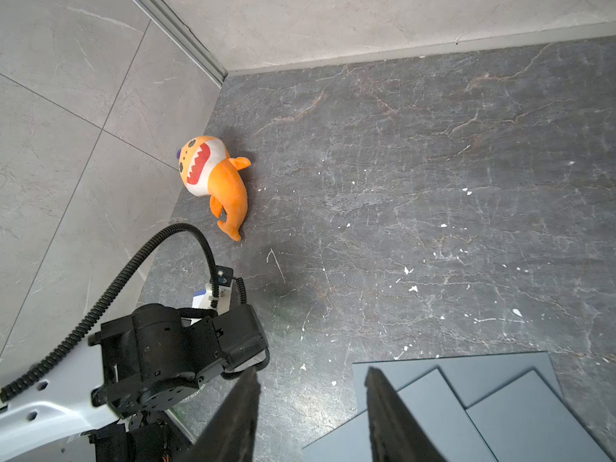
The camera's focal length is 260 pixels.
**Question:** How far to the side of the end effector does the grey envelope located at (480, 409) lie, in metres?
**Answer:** 0.18 meters right.

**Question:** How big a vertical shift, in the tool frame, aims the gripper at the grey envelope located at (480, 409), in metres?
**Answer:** 0.20 meters down.

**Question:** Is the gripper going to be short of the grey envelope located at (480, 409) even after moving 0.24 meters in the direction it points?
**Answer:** Nope.

